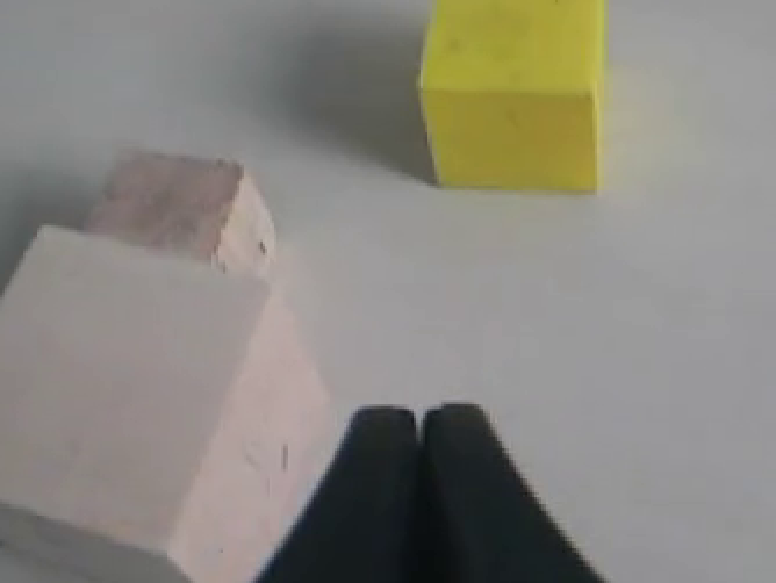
Tell me which way, left or right, the TCP should go for the brownish grained cube @ x=182, y=212. left
how far do I still have to push forward to be even with the bright yellow cube @ x=519, y=73 27.3 centimetres
Lateral offset, tool tip to the large pale wood cube @ x=112, y=400? left 8.0 centimetres
